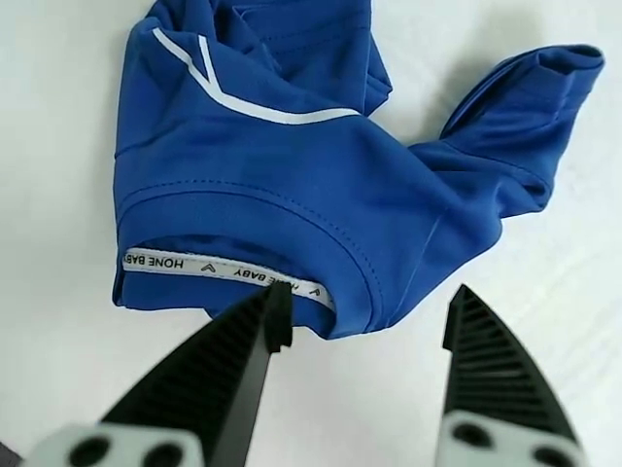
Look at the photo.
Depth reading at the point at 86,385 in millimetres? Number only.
240
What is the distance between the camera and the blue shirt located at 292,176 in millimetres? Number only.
172
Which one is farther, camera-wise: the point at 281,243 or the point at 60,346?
point at 60,346
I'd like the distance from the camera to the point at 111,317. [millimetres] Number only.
232
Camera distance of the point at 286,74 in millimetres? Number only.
185
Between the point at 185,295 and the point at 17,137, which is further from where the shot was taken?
point at 17,137
